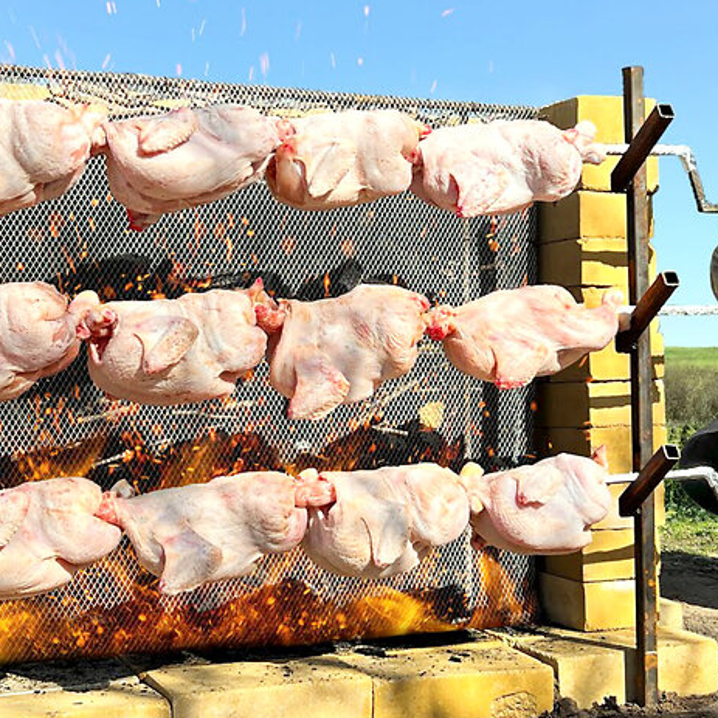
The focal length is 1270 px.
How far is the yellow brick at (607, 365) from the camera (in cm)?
332.8
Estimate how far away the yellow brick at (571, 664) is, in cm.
300.6
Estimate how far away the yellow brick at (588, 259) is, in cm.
332.5
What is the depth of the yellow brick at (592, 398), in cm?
333.6
